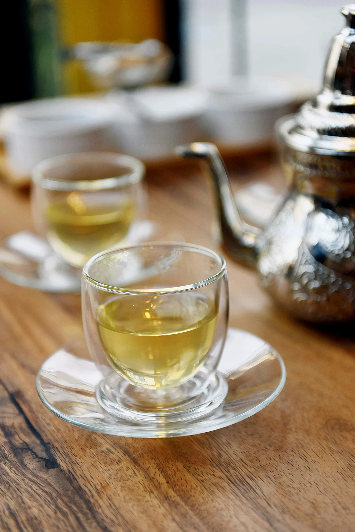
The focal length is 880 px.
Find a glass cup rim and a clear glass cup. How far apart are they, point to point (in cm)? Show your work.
Glass cup rim: at (157, 290), depth: about 43.0 cm
Clear glass cup: at (156, 328), depth: about 45.3 cm
Offset across the image: about 2.0 cm
Depth offset = 45.3 - 43.0 = 2.3 cm
Distance = sqrt(offset across the image^2 + depth offset^2) = sqrt(2.0^2 + 2.3^2) = 3.0 cm
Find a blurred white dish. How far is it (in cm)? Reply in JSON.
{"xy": [156, 119], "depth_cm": 89.8}
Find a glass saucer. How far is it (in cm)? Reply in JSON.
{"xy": [234, 366], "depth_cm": 48.1}
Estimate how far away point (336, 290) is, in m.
0.506
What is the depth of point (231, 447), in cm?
43.8
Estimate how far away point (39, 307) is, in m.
0.592
